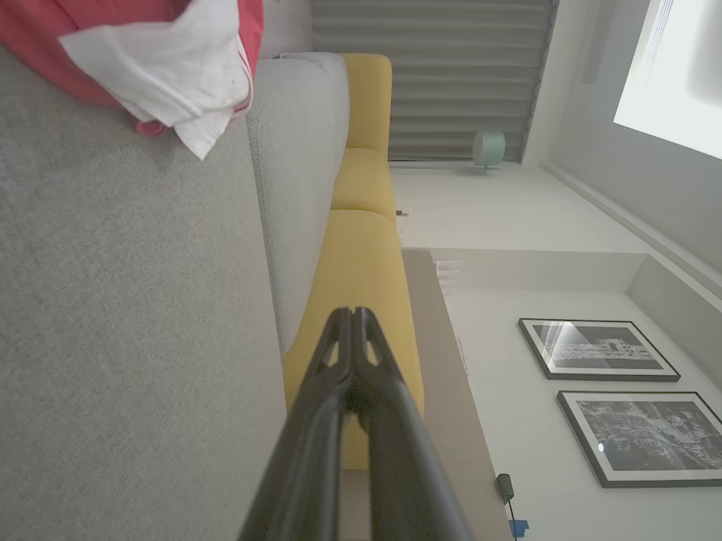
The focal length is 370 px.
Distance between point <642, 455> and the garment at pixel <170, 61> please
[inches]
69.7

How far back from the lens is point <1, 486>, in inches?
5.0

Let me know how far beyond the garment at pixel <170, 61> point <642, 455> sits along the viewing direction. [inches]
45.7

